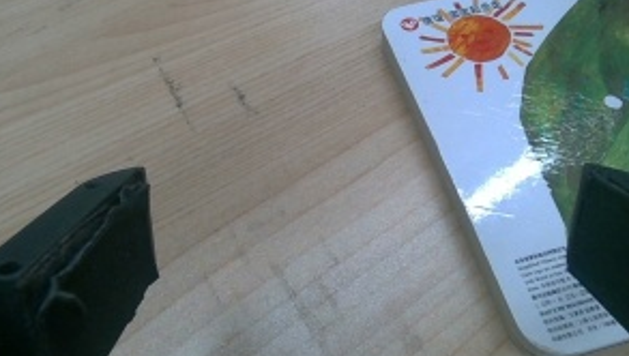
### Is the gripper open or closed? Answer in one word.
Open

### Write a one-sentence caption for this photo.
A glossy illustrated board book with an orange sun lies on a pale wooden table near two dark gripper fingers.

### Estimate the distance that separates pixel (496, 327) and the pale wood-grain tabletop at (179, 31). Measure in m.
0.160

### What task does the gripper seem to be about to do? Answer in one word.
Grasping

